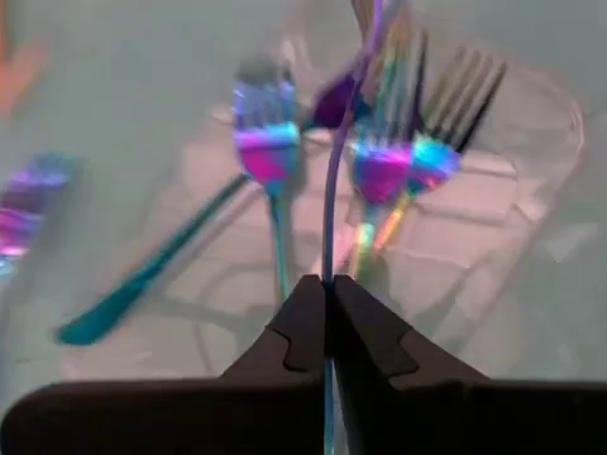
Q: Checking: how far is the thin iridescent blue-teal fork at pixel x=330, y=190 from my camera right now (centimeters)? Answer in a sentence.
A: Measured from the camera, the thin iridescent blue-teal fork at pixel x=330, y=190 is 17.5 cm away.
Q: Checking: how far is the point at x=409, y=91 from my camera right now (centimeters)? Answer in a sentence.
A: The z-distance from the camera to the point at x=409, y=91 is 17.1 cm.
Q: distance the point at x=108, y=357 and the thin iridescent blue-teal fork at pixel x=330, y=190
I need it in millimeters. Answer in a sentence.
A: The estimated distance from the thin iridescent blue-teal fork at pixel x=330, y=190 to the point at x=108, y=357 is 125 mm.
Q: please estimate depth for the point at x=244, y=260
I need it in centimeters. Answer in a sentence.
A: From where the picture was taken, the point at x=244, y=260 is about 18.1 cm away.
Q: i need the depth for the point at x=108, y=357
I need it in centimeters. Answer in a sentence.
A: The point at x=108, y=357 has a depth from the camera of 18.2 cm.
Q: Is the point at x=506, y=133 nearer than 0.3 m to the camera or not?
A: yep
